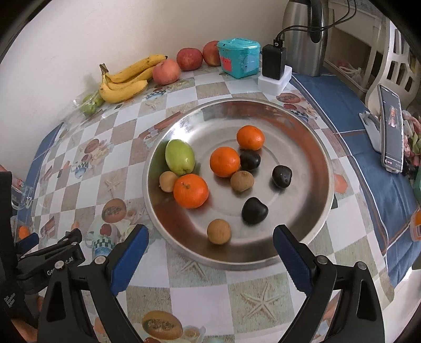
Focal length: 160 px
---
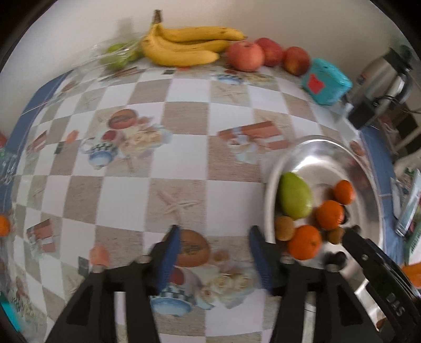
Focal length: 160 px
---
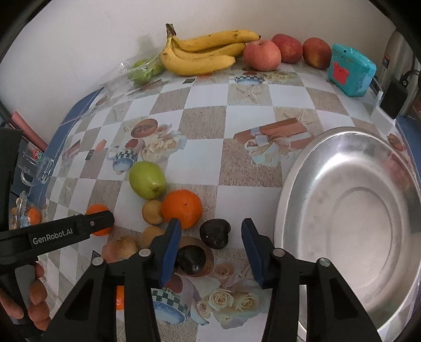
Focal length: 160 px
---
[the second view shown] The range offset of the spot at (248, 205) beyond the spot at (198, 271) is 2.8 cm.
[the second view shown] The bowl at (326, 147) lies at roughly 18.8 cm from the camera.
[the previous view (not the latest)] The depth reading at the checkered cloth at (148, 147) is 18.8 cm.
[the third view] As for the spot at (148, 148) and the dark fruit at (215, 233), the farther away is the spot at (148, 148).
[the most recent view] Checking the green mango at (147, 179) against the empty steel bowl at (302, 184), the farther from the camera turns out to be the green mango.
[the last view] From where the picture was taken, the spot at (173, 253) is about 8.8 cm away.
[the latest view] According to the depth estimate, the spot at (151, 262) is 7.1 cm from the camera.
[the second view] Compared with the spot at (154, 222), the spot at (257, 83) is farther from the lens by 8.7 cm.
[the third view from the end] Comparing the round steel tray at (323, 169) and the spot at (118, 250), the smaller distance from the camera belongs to the spot at (118, 250).
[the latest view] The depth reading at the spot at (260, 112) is 19.6 cm.
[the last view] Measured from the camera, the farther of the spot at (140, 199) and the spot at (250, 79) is the spot at (250, 79).
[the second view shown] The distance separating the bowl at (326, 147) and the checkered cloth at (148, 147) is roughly 24.7 cm.
